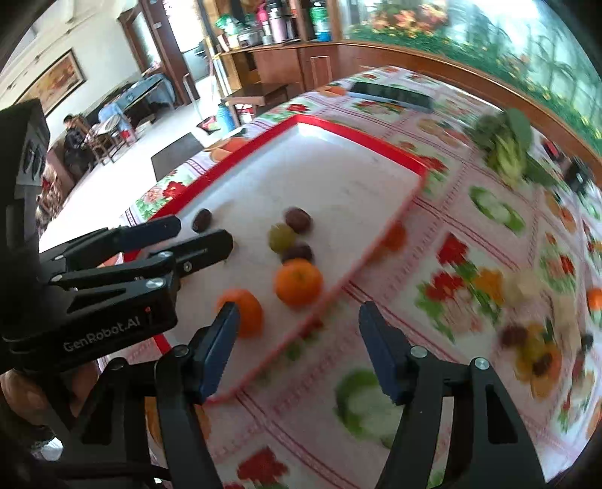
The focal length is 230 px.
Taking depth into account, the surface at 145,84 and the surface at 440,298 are 3836 millimetres apart.
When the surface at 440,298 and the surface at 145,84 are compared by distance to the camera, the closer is the surface at 440,298.
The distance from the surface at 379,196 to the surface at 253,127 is 233 millimetres.
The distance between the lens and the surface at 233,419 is 137 millimetres.
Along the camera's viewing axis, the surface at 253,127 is 330 millimetres out.
